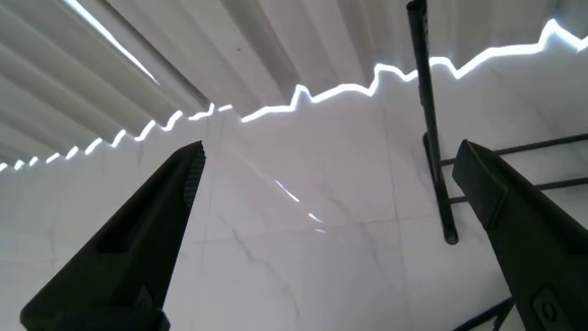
Who's farther from the camera here, pixel (310, 4) or pixel (52, 84)? Format: JSON

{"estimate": "pixel (52, 84)"}

Is it the case that pixel (570, 24) is closer to the camera than pixel (14, 185)? Format: JSON

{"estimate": true}

Please report the distance between the lens and pixel (550, 37). Answer in metres. Format: JSON

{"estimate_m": 1.15}

Camera-to-pixel (266, 207) range, in metres? Format: JSON

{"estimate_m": 1.30}

